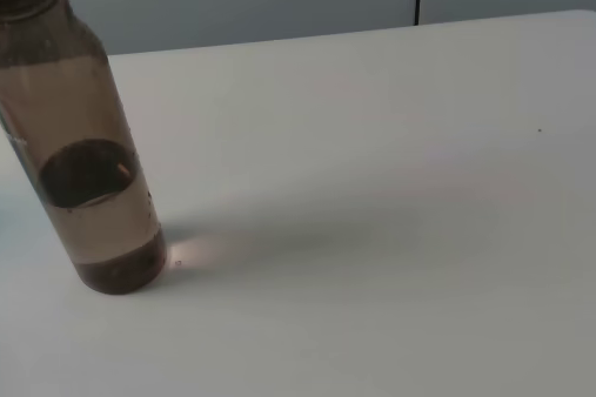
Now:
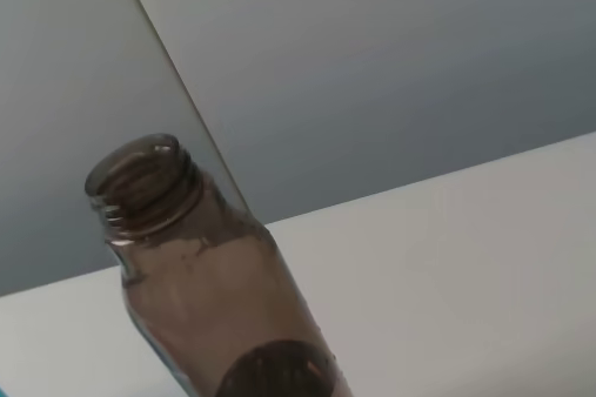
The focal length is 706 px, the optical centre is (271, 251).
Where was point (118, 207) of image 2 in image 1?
out of view
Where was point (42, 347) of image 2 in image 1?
out of view
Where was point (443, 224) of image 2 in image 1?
[237, 85]
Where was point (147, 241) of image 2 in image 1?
[6, 27]
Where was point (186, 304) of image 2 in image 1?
[31, 85]
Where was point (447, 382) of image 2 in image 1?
[219, 199]
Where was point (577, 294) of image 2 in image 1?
[322, 148]
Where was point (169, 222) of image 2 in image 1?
[27, 17]
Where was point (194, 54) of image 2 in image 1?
out of view
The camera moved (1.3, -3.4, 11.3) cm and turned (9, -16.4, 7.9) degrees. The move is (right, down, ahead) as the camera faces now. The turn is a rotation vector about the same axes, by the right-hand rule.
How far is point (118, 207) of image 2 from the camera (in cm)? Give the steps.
Match in image 1: out of view, so can't triangulate
Depth: about 24.6 cm
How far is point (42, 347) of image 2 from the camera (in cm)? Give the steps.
Match in image 1: out of view, so can't triangulate
Depth: about 57.5 cm
